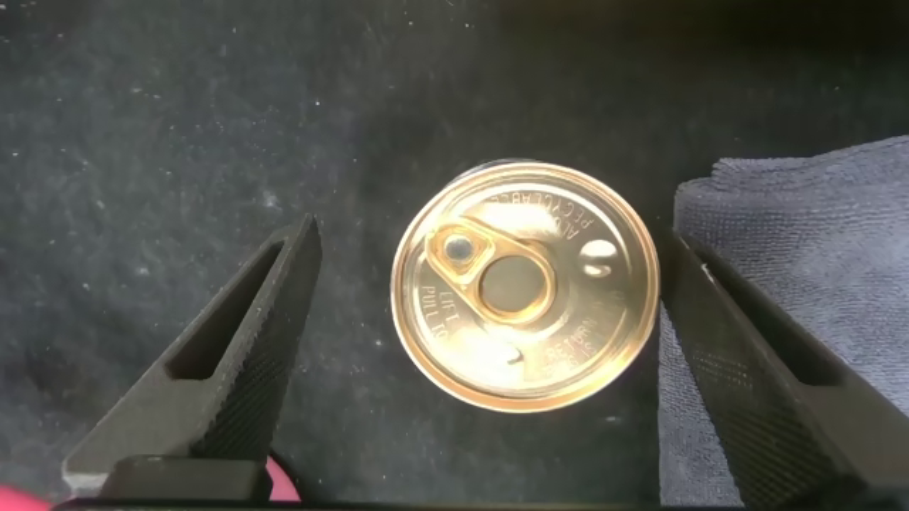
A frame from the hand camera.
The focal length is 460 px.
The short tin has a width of 6.5 cm.
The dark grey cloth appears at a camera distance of 11.9 cm.
